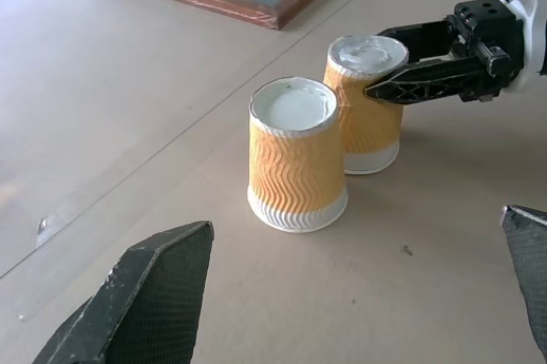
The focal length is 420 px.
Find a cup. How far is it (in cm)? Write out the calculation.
Pixel: (297, 194)
Edge pixels: (285, 78), (301, 232)
Size in pixels = sqrt((301 - 285)^2 + (232 - 78)^2) = 155 px
Physical size ≈ 10.4 cm
Distance = focal length * physical size / size in pixels = 420 * 10.4 / 155 = 28.2 cm
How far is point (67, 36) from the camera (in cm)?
46.7
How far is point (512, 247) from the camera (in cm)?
9.5
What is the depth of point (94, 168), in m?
0.334
